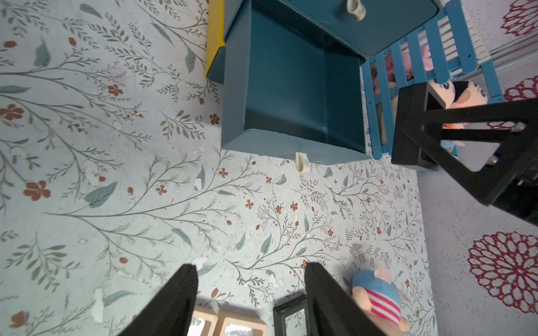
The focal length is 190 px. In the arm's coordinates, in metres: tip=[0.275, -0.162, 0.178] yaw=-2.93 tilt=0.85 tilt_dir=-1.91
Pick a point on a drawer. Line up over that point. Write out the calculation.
Drawer: at (292, 103)
Going straight down, the gripper lands at: (187, 236)
Offset right in the picture ≈ 0.112 m
Offset up in the picture ≈ 0.167 m
Picture right, in the arm's axes = (cos(yaw), sin(yaw)) = (cos(-2.93), sin(-2.93)) = (-0.978, -0.210)
Picture up, in the arm's axes = (-sin(yaw), cos(yaw)) = (0.210, -0.978)
Move = offset right × picture right + offset up × picture up = 0.112 × (-0.978, -0.210) + 0.167 × (0.210, -0.978) = (-0.074, -0.187) m
New position = tip + move = (0.275, -0.162) + (-0.074, -0.187) = (0.201, -0.349) m
Distance to move = √((-0.074)² + (-0.187)²) = 0.201 m
Lined up already (within 0.02 m)? 0.201 ≥ 0.02, so no
